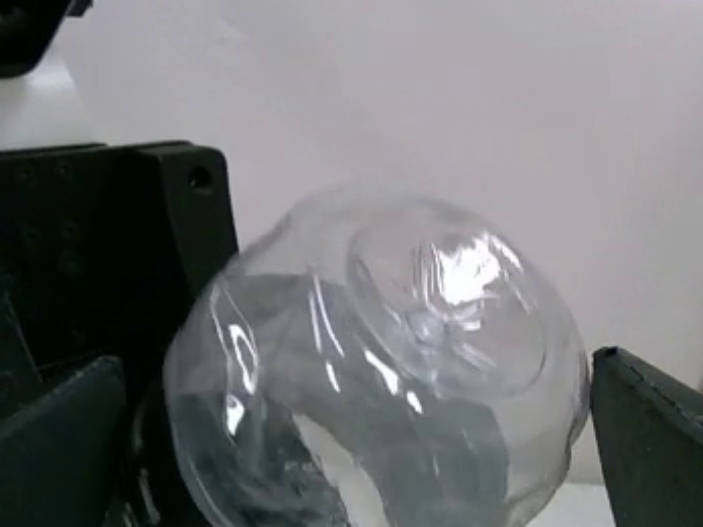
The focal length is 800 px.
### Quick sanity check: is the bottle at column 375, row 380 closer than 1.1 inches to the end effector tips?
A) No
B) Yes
A

